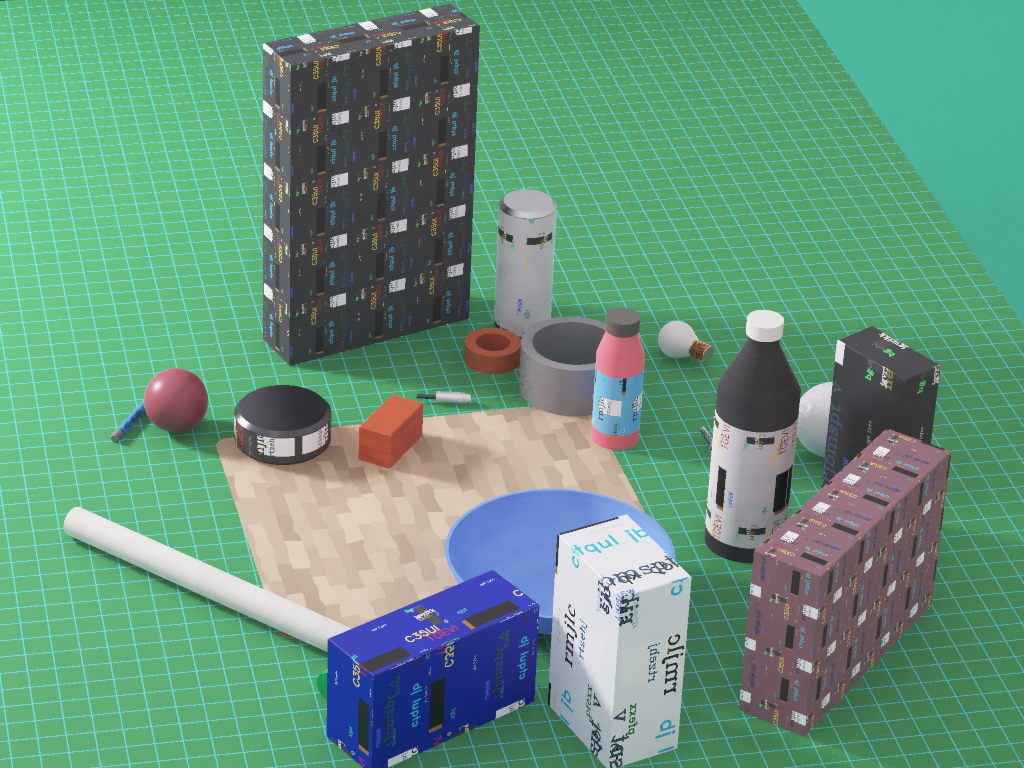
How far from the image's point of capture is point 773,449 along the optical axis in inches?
103.48

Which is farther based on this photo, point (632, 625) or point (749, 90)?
point (749, 90)

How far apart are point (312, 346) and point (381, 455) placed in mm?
190

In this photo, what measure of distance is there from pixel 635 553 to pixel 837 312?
71.4cm

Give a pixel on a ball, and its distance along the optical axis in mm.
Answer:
[176,400], 2787 mm

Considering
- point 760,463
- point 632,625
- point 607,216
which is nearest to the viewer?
point 632,625

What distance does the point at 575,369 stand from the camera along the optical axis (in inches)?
112.18

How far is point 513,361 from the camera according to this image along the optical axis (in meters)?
2.93

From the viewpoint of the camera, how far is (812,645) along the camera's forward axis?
2438 mm

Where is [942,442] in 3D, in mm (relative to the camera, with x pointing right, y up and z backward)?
(385, -52, -2860)

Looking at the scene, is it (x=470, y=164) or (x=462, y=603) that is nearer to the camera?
(x=462, y=603)

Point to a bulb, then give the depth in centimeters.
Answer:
(683, 342), 294.5 centimeters

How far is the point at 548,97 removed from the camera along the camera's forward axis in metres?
3.42

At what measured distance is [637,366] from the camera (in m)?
2.79

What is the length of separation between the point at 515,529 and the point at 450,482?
121 millimetres

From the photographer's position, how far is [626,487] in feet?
9.11

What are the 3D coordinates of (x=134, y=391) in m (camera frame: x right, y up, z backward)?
(-0.340, -0.007, -2.880)

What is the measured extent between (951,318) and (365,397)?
58.0 cm

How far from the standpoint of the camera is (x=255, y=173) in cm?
325.0
